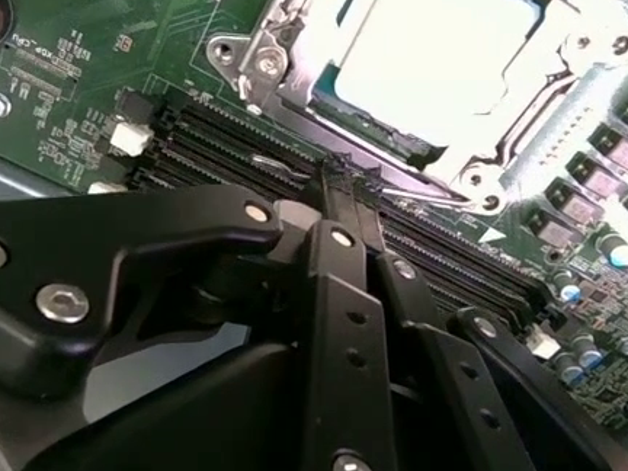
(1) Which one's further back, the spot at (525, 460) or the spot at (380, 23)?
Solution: The spot at (380, 23)
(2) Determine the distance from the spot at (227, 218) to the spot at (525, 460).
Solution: 6.2 cm
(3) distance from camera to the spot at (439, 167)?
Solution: 17.2 cm
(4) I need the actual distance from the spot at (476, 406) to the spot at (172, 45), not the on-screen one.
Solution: 12.4 cm
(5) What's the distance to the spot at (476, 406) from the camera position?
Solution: 8.5 cm
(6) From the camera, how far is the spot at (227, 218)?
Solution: 10.6 cm
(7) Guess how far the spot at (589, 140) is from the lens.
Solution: 17.5 cm
